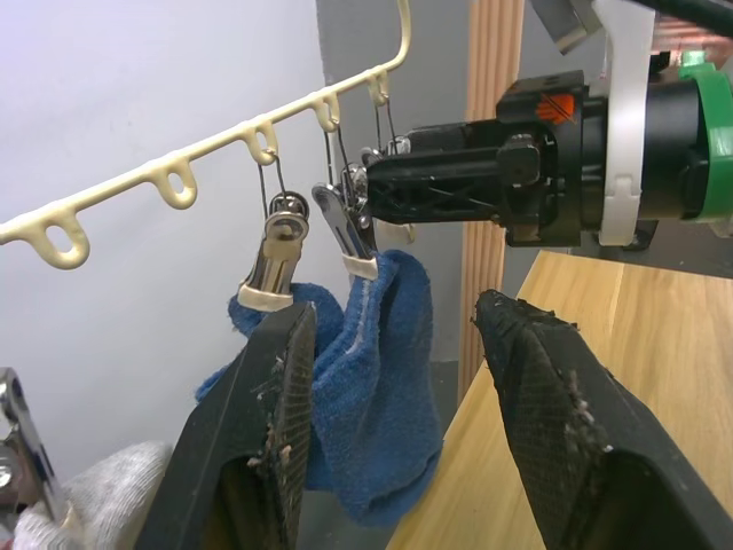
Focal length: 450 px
Now determine: pixel 695,356 or pixel 431,182, which is farther from the camera?

pixel 695,356

Now determine: pixel 551,287 or pixel 556,477, which is farther from the camera?

pixel 551,287

Now determine: pixel 308,328 or pixel 201,433, which is farther from the camera?

pixel 308,328

What's the range from the camera to pixel 141,128? (Unit: cm) Roughly is fine.

approx. 62 cm

